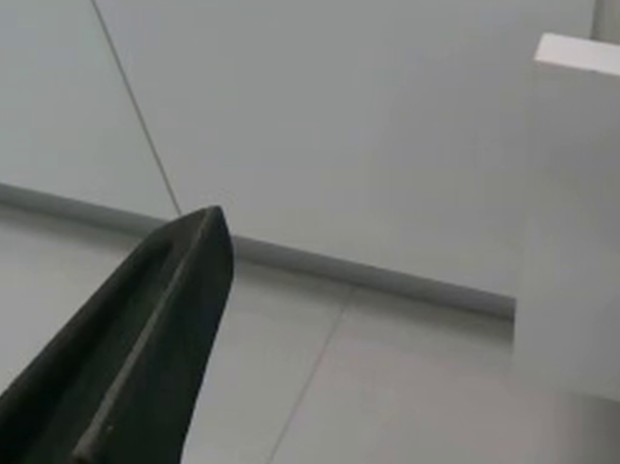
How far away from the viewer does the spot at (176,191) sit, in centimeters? 84 cm, roughly.
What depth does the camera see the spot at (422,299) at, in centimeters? About 88 cm from the camera.
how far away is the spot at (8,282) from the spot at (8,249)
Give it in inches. It's about 2 in.
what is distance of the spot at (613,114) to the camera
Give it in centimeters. That's 30 cm.
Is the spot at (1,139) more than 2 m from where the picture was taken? no
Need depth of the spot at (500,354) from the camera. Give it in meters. Maybe 0.83 m.
